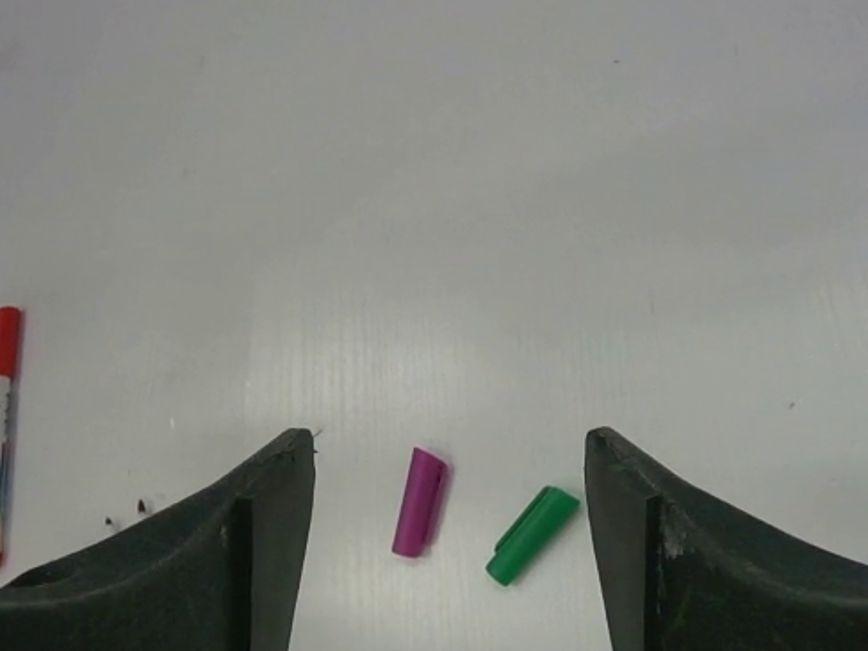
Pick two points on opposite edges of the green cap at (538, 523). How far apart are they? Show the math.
Physical span ≈ 4.1 cm
Opposite edges: (492, 577), (566, 492)
Span in pixels = √((566 − 492)² + (577 − 492)²) = 113 px
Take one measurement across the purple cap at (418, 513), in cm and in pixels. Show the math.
Physical span ≈ 3.9 cm
Opposite edges: (409, 555), (431, 456)
Span in pixels = √((431 − 409)² + (555 − 456)²) = 101 px
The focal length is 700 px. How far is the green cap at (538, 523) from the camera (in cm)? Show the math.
Distance = focal length × physical span ÷ span in pixels = 700 × 4.1 ÷ 113 = 25.4 cm
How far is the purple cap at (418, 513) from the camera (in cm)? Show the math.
Distance = focal length × physical span ÷ span in pixels = 700 × 3.9 ÷ 101 = 27.0 cm
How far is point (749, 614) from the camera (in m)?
0.07
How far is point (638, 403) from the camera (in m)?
0.26
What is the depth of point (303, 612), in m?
0.28
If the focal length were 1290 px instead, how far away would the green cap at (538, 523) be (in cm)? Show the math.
Distance = focal length × physical span ÷ span in pixels = 1290 × 4.1 ÷ 113 = 46.8 cm
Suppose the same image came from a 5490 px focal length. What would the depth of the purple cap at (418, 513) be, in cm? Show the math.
Distance = focal length × physical span ÷ span in pixels = 5490 × 3.9 ÷ 101 = 212.0 cm
